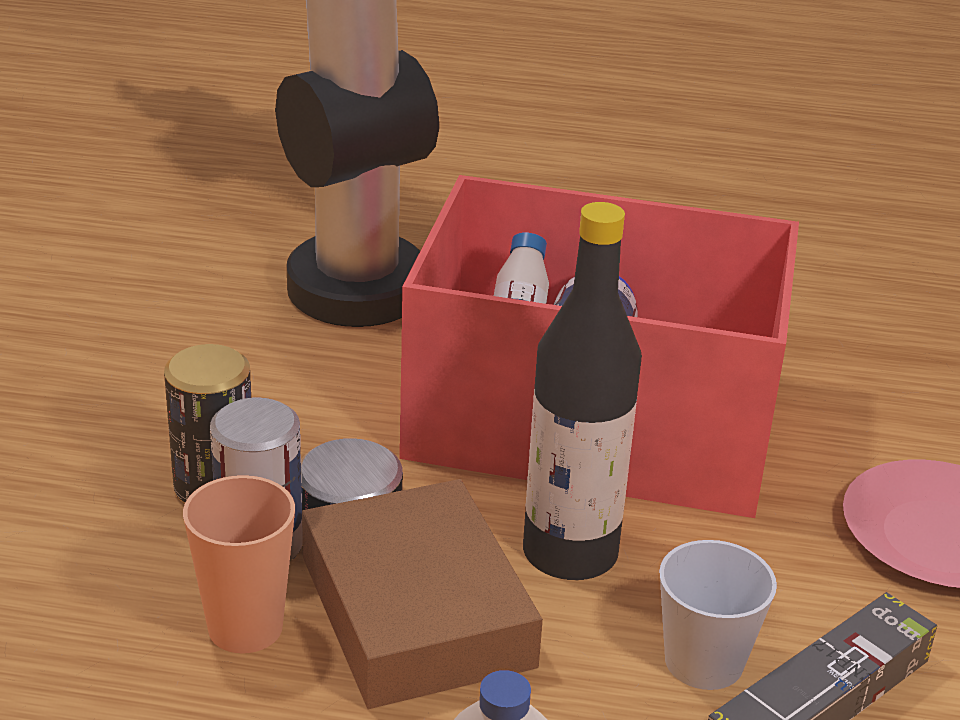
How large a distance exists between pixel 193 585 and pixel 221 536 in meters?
0.073

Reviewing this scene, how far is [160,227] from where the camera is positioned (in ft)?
5.450

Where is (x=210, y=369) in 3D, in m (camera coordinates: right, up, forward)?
(-0.208, -0.007, 1.232)

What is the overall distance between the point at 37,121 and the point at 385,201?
582mm

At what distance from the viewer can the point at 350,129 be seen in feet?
4.616

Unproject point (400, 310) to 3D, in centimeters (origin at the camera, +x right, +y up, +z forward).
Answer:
(-7.6, 4.7, 152.2)

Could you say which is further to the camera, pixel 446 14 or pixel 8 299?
pixel 446 14

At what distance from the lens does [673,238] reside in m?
1.399

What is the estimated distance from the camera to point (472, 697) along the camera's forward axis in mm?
1122

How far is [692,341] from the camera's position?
4.017 ft

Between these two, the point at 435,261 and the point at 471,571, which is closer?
the point at 471,571

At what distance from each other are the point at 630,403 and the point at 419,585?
201 millimetres

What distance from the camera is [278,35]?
2.100m

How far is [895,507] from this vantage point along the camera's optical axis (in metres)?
1.315

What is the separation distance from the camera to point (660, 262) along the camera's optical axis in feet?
4.642

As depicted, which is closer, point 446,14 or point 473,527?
point 473,527

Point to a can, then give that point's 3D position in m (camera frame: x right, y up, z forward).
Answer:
(348, 472), at (-0.105, -0.090, 1.273)

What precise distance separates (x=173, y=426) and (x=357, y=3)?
405 mm
